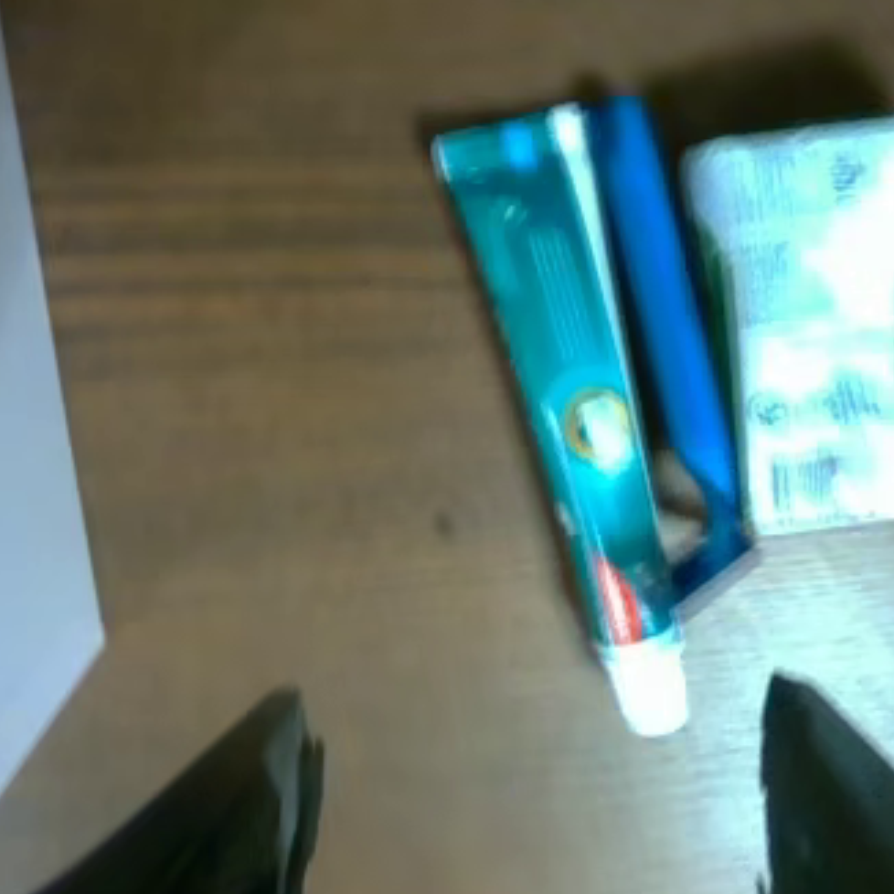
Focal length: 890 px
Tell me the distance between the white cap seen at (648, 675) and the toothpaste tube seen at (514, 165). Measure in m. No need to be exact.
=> 0.12 m
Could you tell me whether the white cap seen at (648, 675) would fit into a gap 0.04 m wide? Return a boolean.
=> true
